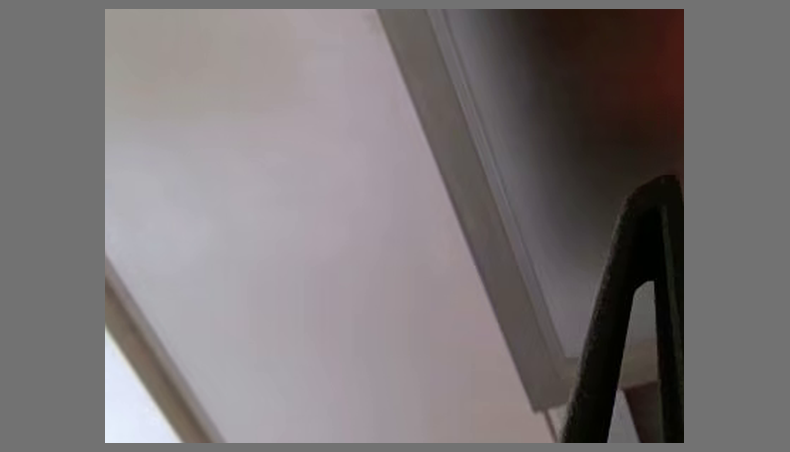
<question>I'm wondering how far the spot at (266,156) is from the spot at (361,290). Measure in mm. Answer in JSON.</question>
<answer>{"result_mm": 193}</answer>
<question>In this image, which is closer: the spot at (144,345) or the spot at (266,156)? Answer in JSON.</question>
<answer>{"result": "spot at (266,156)"}</answer>
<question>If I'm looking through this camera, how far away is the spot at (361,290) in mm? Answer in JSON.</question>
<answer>{"result_mm": 1140}</answer>
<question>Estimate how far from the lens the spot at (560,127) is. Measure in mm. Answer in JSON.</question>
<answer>{"result_mm": 683}</answer>
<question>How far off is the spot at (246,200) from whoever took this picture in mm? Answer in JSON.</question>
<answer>{"result_mm": 1122}</answer>
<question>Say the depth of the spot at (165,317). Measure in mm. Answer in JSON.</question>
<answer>{"result_mm": 1279}</answer>
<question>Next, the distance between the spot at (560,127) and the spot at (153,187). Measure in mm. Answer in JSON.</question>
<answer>{"result_mm": 616}</answer>
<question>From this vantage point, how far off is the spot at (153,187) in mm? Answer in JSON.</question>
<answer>{"result_mm": 1158}</answer>
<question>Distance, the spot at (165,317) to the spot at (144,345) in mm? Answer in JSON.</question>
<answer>{"result_mm": 64}</answer>
